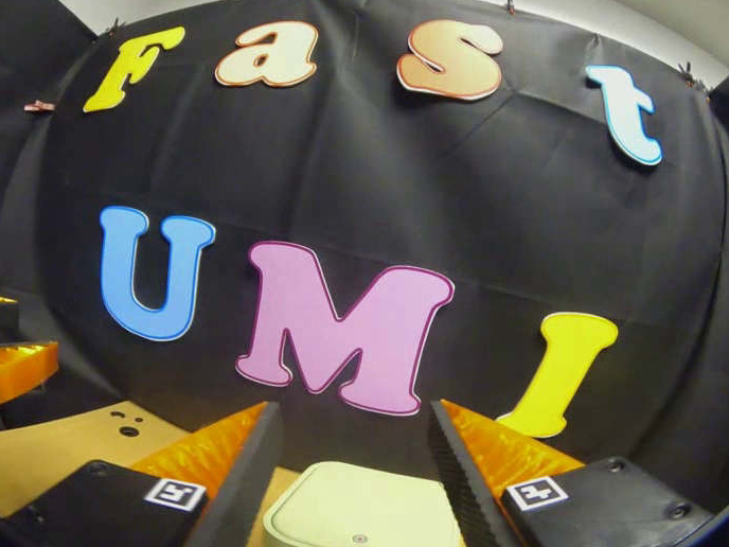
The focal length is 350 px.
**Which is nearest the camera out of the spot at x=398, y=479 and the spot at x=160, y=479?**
spot at x=160, y=479

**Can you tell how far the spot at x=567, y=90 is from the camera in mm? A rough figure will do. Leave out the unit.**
390

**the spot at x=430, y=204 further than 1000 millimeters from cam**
no

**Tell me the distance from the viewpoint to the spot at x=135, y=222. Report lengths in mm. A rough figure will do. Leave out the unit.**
516

